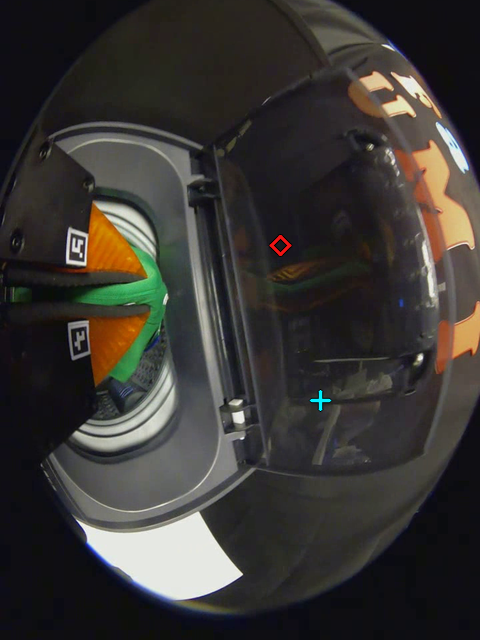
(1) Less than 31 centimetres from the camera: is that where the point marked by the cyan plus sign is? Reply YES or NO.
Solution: YES
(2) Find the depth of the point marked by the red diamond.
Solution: 20.1 centimetres
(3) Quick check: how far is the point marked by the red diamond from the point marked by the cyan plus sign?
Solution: 16.3 centimetres
